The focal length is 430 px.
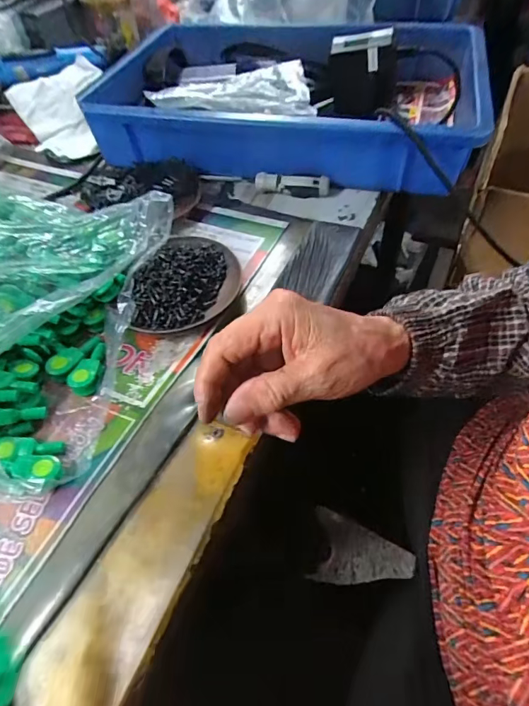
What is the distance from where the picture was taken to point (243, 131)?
43.6 centimetres

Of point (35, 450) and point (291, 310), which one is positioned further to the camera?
point (35, 450)

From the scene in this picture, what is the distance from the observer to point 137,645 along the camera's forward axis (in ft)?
0.716

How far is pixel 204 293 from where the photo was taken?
0.358 metres

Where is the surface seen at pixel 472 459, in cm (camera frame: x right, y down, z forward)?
(17.0, 8.7, 35.2)

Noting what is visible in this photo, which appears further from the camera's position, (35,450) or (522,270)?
(522,270)

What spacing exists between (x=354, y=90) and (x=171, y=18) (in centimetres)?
67.7

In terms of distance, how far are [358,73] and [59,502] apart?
23.14 inches

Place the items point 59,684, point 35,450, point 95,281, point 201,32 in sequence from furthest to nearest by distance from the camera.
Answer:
1. point 201,32
2. point 95,281
3. point 35,450
4. point 59,684

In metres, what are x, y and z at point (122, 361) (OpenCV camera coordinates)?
(-0.112, 0.006, 0.339)

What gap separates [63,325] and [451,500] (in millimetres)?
341

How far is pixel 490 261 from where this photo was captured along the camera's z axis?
608mm

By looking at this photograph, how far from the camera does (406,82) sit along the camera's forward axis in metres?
0.580

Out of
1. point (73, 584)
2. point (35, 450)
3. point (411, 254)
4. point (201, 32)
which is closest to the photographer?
point (73, 584)

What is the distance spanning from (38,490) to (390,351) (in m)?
0.223

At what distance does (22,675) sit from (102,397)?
16.3 cm

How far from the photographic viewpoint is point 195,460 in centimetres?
28.0

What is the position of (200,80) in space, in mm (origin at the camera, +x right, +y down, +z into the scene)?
(-84, -359, 567)

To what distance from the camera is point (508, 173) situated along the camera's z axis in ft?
2.870

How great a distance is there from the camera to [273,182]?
460 millimetres

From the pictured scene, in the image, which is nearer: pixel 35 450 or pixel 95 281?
pixel 35 450

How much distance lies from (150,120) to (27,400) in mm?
323

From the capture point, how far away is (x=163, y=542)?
0.250 m
